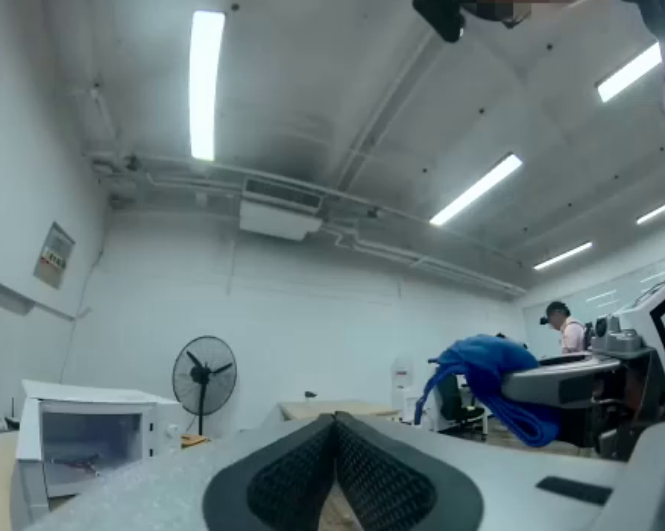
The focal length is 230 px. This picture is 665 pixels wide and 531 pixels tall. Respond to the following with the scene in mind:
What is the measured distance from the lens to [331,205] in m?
3.145

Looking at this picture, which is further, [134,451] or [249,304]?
[249,304]

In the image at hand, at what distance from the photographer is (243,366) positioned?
2.322 m

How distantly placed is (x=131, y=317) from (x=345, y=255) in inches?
116.21

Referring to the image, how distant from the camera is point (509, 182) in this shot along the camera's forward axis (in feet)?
10.168

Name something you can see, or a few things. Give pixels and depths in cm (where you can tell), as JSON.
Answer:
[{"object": "microwave", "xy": [84, 443]}, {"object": "cloth", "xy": [495, 366], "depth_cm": 15.3}]

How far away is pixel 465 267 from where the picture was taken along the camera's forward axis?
13.594ft

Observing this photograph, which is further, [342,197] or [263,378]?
[342,197]

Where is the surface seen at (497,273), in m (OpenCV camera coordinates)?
(3.756, 0.094, 4.649)

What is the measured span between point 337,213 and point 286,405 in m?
2.447

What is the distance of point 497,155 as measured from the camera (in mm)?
2563

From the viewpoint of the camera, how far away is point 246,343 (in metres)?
2.443

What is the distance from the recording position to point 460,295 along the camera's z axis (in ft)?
14.337

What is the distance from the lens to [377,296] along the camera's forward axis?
346.9 centimetres

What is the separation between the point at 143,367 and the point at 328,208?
292.9cm

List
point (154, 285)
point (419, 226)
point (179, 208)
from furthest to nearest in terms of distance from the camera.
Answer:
point (419, 226) → point (179, 208) → point (154, 285)

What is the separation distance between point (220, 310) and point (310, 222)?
4.909ft

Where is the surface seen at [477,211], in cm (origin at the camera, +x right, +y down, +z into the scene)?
(259.6, -102.9, 379.1)
